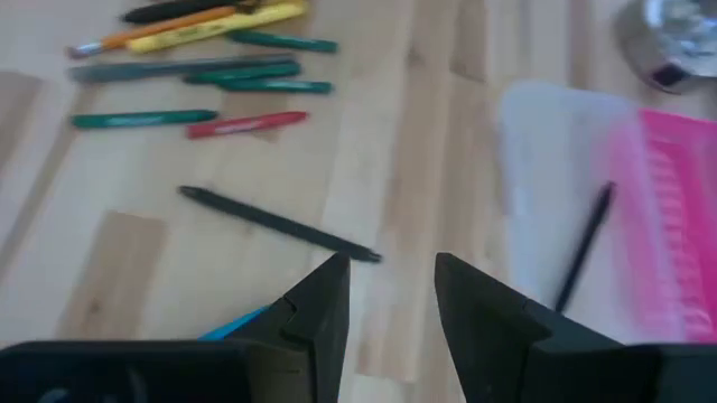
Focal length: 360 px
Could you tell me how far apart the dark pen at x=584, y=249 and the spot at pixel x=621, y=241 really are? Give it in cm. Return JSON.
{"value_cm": 4.1}
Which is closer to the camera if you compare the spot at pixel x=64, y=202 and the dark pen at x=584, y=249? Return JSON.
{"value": "spot at pixel x=64, y=202"}
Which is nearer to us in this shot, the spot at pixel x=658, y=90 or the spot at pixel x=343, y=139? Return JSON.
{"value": "spot at pixel x=343, y=139"}
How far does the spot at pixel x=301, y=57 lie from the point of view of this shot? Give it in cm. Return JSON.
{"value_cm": 29.3}
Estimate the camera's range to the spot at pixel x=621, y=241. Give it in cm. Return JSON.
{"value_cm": 32.3}
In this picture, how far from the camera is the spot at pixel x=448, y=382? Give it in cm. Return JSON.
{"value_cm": 25.6}
